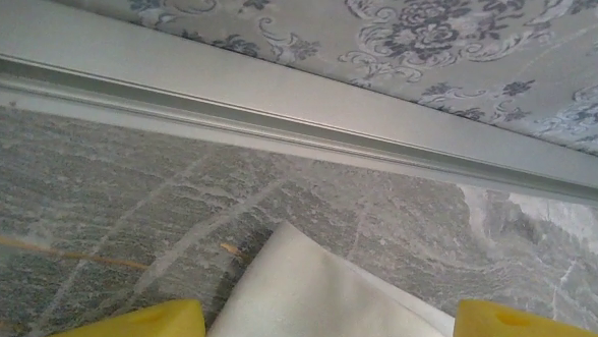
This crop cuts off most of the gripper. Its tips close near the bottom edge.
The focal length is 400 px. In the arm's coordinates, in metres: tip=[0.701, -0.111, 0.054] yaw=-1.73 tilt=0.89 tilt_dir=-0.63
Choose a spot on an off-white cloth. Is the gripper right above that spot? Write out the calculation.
Off-white cloth: pixel (312, 336)
Going straight down, the gripper lands at: (294, 319)
Error right in the picture: about 0.006 m
Error up in the picture: about -0.005 m
Picture right, in the arm's axes = (cos(yaw), sin(yaw)) = (cos(-1.73), sin(-1.73)) = (-0.159, -0.987)
Picture up, in the arm's axes = (-sin(yaw), cos(yaw)) = (0.987, -0.159)
Move = error right * picture right + error up * picture up = 0.006 * (-0.159, -0.987) + (-0.005) * (0.987, -0.159) = (-0.006, -0.005) m
Goal = tip + move = (0.701, -0.111) + (-0.006, -0.005) = (0.695, -0.116) m
Distance to move = sqrt((-0.006)^2 + (-0.005)^2) = 0.008 m
Lined up (within 0.02 m)? 0.008 < 0.02, so yes
